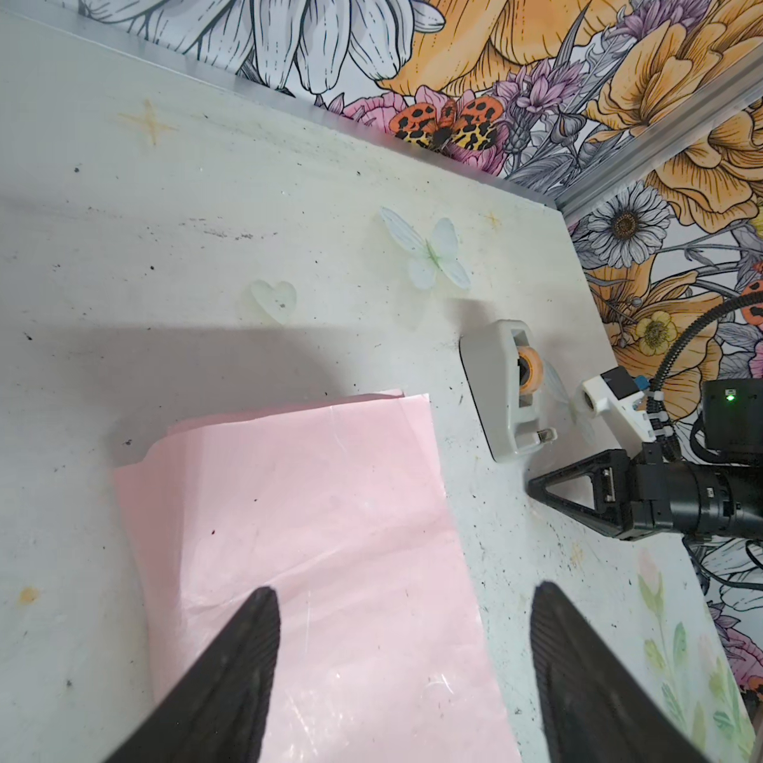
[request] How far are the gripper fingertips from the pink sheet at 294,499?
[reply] Close to 10.3 centimetres.
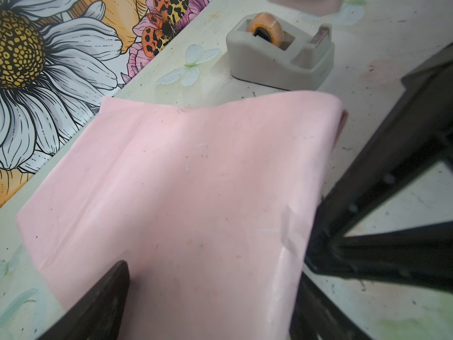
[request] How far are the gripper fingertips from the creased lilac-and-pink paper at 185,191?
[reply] Close to 4.0 centimetres.
